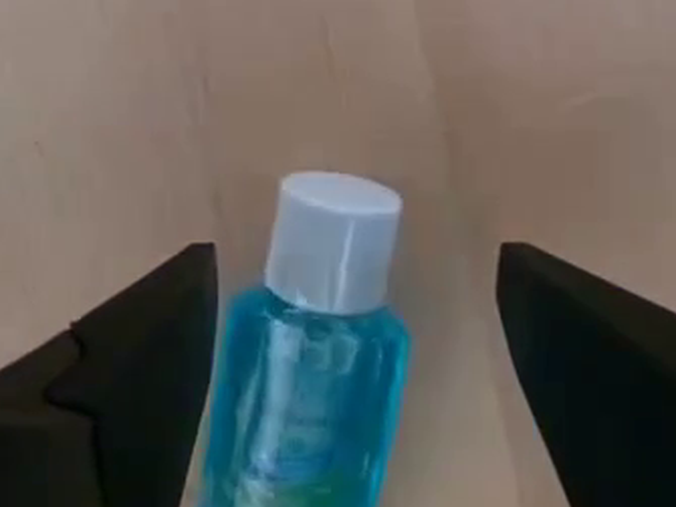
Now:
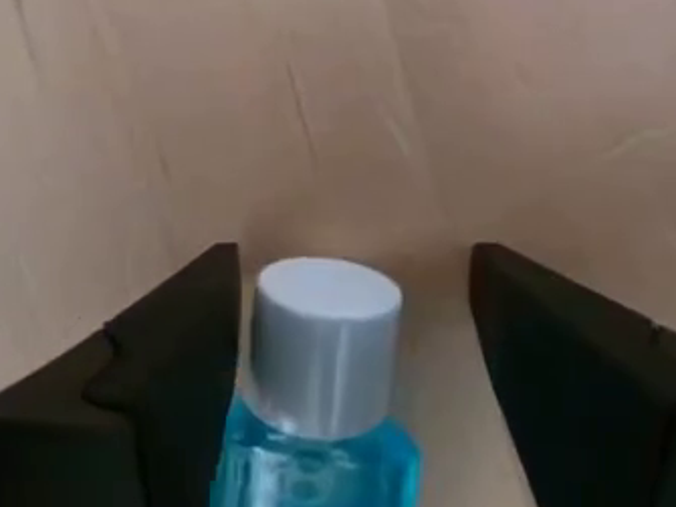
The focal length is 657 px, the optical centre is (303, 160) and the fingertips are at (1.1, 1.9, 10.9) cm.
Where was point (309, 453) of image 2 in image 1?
[317, 325]
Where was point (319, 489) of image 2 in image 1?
[324, 356]
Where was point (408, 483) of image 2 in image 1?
[399, 361]
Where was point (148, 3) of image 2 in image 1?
out of view
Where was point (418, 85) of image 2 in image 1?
[430, 37]
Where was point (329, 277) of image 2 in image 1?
[341, 186]
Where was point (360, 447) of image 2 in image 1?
[359, 324]
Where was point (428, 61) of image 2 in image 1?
[439, 16]
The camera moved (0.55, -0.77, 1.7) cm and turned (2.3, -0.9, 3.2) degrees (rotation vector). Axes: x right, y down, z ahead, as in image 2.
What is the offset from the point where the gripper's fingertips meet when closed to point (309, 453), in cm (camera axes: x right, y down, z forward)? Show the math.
Same point in image 1: (317, 325)
Lens distortion: small
With the camera's turn undone = (317, 325) rotated by (-2.3, 0.9, -3.2) degrees = (338, 352)
Shift in y = 352 - 453 = -101 px
Pixels from centre = 352 - 160 = 192 px
Depth = (focal length · move down - pixels from centre · move ahead) / shift = (657 · (-0.77) - 192 · 1.7) / (-101) = (-505.89 - 326.4) / (-101) = -832.29 / (-101) = 8.2 cm
Right of the camera = (x - centre x) · depth / focal length = (309 - 303) · 8.2 / 657 = 0.1 cm
Down from the camera = (y - centre y) · depth / focal length = (453 - 160) · 8.2 / 657 = 3.7 cm
From the fingertips = (right, down, depth) - fingertips = (0.1, 3.7, 8.2) - (1.1, 1.9, 10.9) = (-1.0, 1.8, -2.7) cm
Between the fingers? maybe
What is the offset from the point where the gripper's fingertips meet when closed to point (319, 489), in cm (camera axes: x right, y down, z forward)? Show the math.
Same point in image 1: (324, 356)
Lens distortion: small
With the camera's turn undone = (324, 356) rotated by (-2.3, 0.9, -3.2) degrees = (346, 383)
Shift in y = 383 - 489 = -106 px
Pixels from centre = 383 - 160 = 223 px
Depth = (focal length · move down - pixels from centre · move ahead) / shift = (657 · (-0.77) - 223 · 1.7) / (-106) = (-505.89 - 379.1) / (-106) = -884.99 / (-106) = 8.3 cm
Right of the camera = (x - centre x) · depth / focal length = (319 - 303) · 8.3 / 657 = 0.2 cm
Down from the camera = (y - centre y) · depth / focal length = (489 - 160) · 8.3 / 657 = 4.2 cm
From the fingertips = (right, down, depth) - fingertips = (0.2, 4.2, 8.3) - (1.1, 1.9, 10.9) = (-0.9, 2.3, -2.6) cm
Between the fingers? maybe
